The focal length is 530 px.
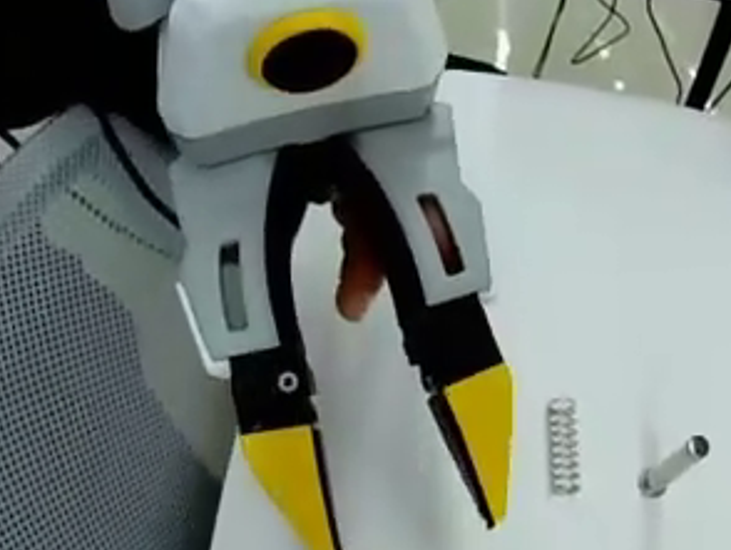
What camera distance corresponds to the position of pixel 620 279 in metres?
0.326

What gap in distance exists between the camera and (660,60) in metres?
2.032

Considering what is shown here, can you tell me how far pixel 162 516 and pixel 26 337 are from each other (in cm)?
12.3

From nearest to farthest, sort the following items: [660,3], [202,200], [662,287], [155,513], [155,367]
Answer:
[202,200] < [155,513] < [155,367] < [662,287] < [660,3]

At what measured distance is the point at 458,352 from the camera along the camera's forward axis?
148mm

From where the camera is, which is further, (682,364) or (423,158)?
(682,364)

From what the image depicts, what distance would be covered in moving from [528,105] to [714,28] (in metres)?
0.422

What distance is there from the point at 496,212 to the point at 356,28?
28.0cm

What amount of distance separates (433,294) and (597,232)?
0.252 metres

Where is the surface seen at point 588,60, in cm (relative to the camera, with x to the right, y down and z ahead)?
(89.6, -95.6, 198.8)

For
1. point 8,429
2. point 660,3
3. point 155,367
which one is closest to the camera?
point 8,429

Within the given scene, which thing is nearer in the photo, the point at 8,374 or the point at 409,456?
the point at 8,374

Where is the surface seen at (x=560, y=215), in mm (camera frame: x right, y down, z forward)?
(140, -48, 367)

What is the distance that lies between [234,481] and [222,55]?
0.221 meters

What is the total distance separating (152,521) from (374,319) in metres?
0.174

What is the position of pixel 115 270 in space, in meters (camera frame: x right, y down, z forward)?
(-0.133, -0.008, 0.261)

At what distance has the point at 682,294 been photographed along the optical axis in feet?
1.031

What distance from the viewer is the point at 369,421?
275mm

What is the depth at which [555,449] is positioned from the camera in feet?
0.819

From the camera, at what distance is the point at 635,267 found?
1.088 feet

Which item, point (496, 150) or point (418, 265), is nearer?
point (418, 265)

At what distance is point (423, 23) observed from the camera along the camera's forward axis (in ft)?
0.376

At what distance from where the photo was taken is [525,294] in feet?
1.056
